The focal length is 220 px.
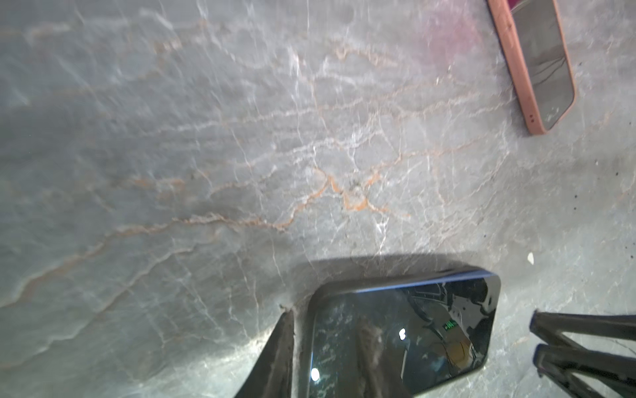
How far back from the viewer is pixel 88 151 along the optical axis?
8.7cm

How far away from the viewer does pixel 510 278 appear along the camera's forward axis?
0.20 meters

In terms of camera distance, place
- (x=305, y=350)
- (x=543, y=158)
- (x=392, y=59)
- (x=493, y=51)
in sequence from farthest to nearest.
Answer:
(x=543, y=158) > (x=493, y=51) > (x=392, y=59) > (x=305, y=350)

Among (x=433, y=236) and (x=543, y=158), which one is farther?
(x=543, y=158)

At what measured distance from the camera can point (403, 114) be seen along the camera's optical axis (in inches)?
5.81

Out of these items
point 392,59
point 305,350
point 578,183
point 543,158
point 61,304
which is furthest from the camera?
point 578,183

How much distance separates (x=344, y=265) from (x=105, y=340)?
0.11 meters

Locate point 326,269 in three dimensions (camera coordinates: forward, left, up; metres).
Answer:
(0.127, -0.001, -0.039)

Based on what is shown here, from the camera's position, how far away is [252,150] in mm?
111

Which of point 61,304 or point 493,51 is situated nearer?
point 61,304

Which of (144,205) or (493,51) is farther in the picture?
(493,51)

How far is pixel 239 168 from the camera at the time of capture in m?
0.11

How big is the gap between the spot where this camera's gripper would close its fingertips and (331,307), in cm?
2.2

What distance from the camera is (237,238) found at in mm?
109

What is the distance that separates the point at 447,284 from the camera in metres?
0.15

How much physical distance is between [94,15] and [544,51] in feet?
1.01

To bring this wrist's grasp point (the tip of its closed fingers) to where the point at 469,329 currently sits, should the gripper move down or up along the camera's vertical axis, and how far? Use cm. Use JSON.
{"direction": "down", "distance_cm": 3.7}

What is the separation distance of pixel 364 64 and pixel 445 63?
0.232 feet

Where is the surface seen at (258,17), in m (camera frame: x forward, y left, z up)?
(0.111, 0.034, 0.083)

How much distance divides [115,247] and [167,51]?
0.08 meters

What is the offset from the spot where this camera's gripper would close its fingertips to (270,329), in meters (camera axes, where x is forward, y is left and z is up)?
(0.021, 0.028, -0.014)

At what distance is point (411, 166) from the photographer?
0.493 feet

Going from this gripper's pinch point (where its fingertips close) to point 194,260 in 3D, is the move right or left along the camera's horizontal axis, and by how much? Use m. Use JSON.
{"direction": "left", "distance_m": 0.059}

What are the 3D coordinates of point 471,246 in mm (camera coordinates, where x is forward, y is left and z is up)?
(176, -115, -37)

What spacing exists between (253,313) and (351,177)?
8.6cm

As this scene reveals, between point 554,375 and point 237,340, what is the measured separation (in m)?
0.18

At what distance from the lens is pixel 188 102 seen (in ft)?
0.33
